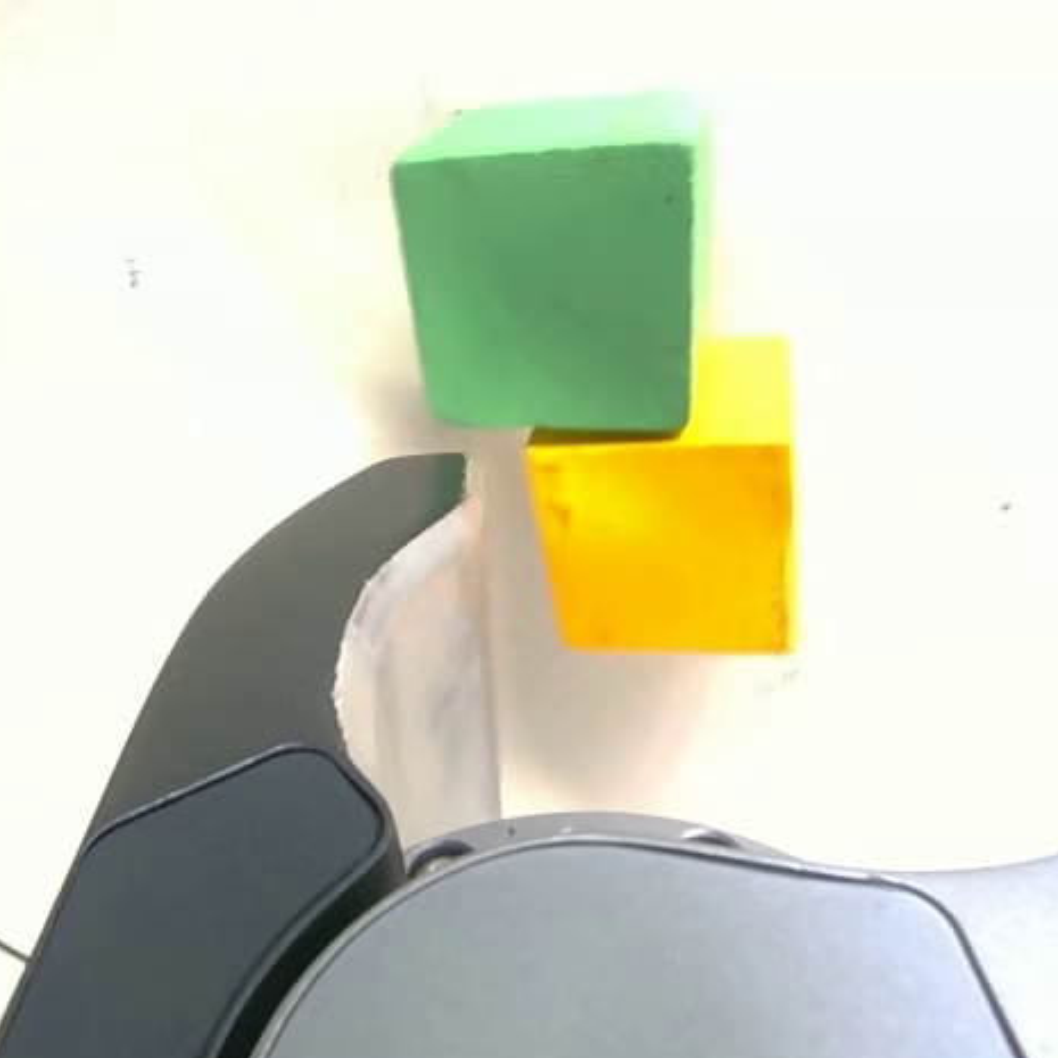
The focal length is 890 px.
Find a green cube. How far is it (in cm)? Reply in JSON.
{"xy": [554, 258], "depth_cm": 12.0}
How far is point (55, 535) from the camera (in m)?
0.24
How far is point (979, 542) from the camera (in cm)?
16.9
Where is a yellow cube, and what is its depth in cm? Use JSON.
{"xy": [663, 515], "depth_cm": 13.8}
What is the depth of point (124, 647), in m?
0.26
